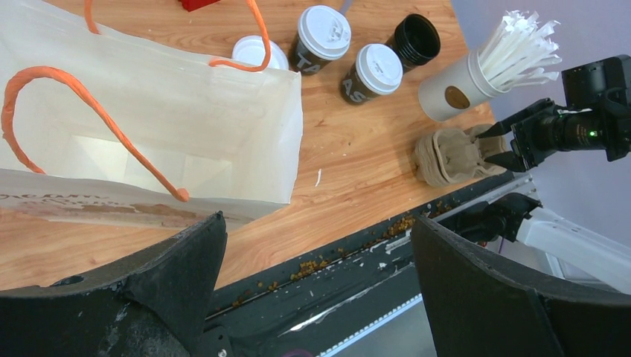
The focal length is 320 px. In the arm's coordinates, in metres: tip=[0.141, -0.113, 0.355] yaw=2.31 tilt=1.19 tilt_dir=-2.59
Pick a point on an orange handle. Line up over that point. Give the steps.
Orange handle: pixel (31, 74)
Where the gripper would land: (212, 249)
Gap right in the picture ≈ -0.112 m
Gap up in the picture ≈ 0.043 m
Picture right, in the arm's axes = (cos(yaw), sin(yaw)) = (cos(2.31), sin(2.31)) = (-0.674, 0.739)
Picture up, in the arm's axes = (-sin(yaw), cos(yaw)) = (-0.739, -0.674)
Move = gap right × picture right + gap up × picture up = -0.112 × (-0.674, 0.739) + 0.043 × (-0.739, -0.674) = (0.044, -0.112) m
New position = tip + move = (0.141, -0.113) + (0.044, -0.112) = (0.185, -0.225) m
Length of the move = √(0.044² + (-0.112)²) = 0.120 m
Lined up already (within 0.02 m)? 0.120 ≥ 0.02, so no
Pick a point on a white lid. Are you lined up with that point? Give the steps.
White lid: pixel (323, 24)
Where the gripper would land: (212, 249)
Gap right in the picture ≈ 0.119 m
Gap up in the picture ≈ 0.343 m
Picture right, in the arm's axes = (cos(yaw), sin(yaw)) = (cos(2.31), sin(2.31)) = (-0.674, 0.739)
Picture up, in the arm's axes = (-sin(yaw), cos(yaw)) = (-0.739, -0.674)
Move = gap right × picture right + gap up × picture up = 0.119 × (-0.674, 0.739) + 0.343 × (-0.739, -0.674) = (-0.334, -0.143) m
New position = tip + move = (0.141, -0.113) + (-0.334, -0.143) = (-0.193, -0.256) m
Length of the move = √((-0.334)² + (-0.143)²) = 0.363 m
Lined up (within 0.02 m)? 0.363 ≥ 0.02, so no
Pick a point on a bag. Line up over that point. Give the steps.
Bag: pixel (207, 118)
Where the gripper would land: (212, 249)
Gap right in the picture ≈ -0.038 m
Gap up in the picture ≈ 0.128 m
Picture right, in the arm's axes = (cos(yaw), sin(yaw)) = (cos(2.31), sin(2.31)) = (-0.674, 0.739)
Picture up, in the arm's axes = (-sin(yaw), cos(yaw)) = (-0.739, -0.674)
Move = gap right × picture right + gap up × picture up = -0.038 × (-0.674, 0.739) + 0.128 × (-0.739, -0.674) = (-0.069, -0.114) m
New position = tip + move = (0.141, -0.113) + (-0.069, -0.114) = (0.072, -0.227) m
Length of the move = √((-0.069)² + (-0.114)²) = 0.133 m
Lined up already (within 0.02 m)? 0.133 ≥ 0.02, so no
